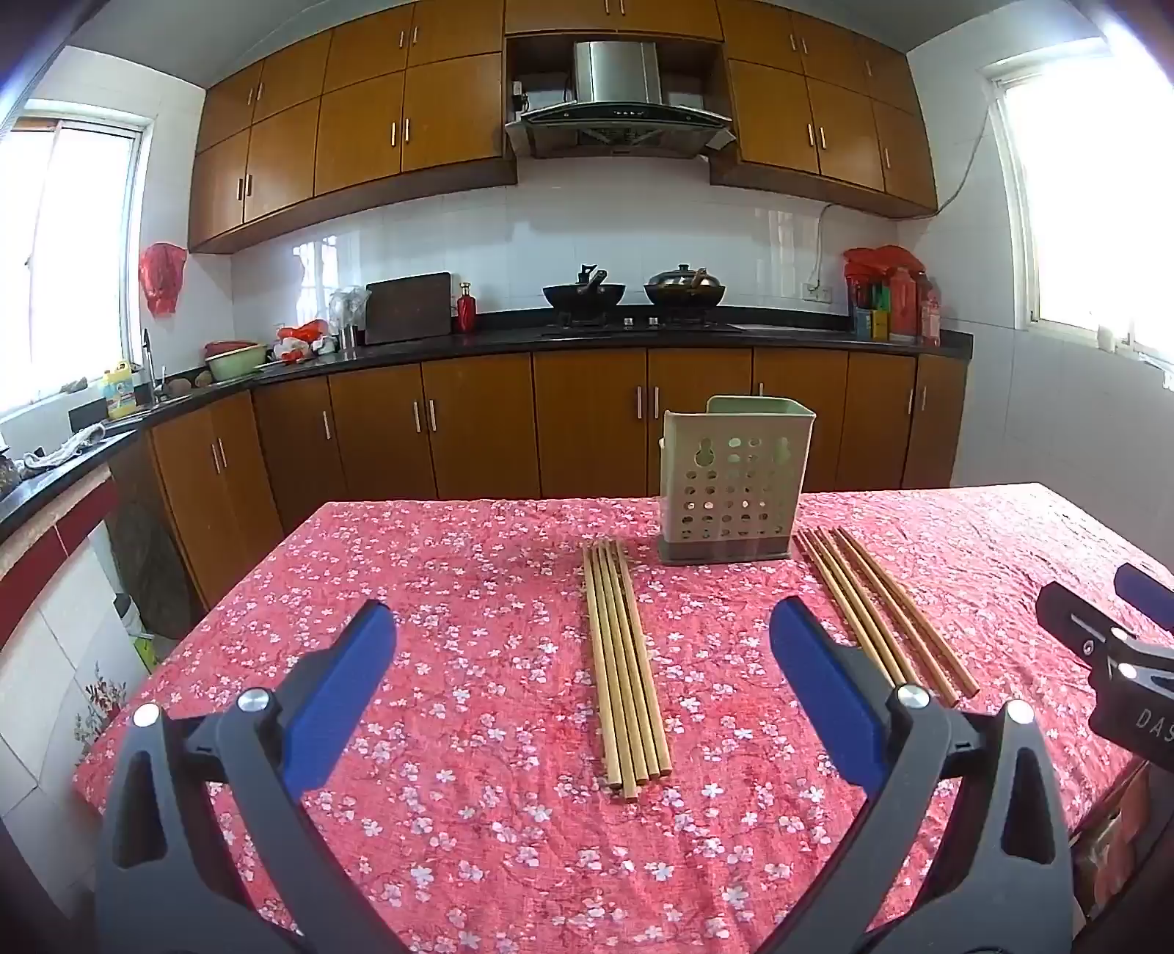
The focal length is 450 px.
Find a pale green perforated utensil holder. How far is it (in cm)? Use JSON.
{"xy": [735, 480], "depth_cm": 37.1}
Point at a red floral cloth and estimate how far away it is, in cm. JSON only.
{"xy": [455, 734], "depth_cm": 23.0}
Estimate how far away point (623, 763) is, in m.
0.207
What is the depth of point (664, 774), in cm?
20.1
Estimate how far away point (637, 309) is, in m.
1.826
